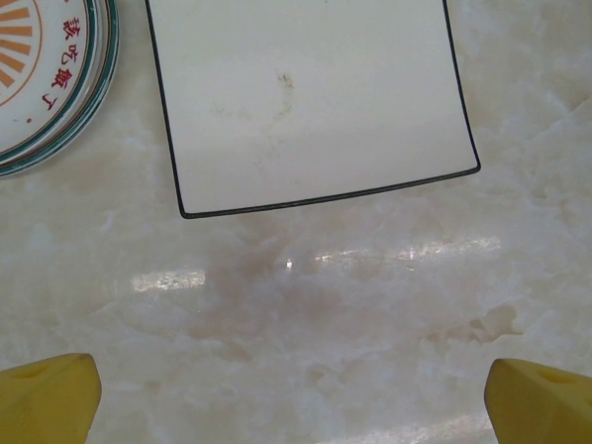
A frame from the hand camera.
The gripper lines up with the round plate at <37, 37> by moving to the left.
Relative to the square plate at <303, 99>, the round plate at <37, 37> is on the left in the image.
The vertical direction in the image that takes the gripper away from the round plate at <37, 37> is down.
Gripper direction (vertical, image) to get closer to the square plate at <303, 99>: up.
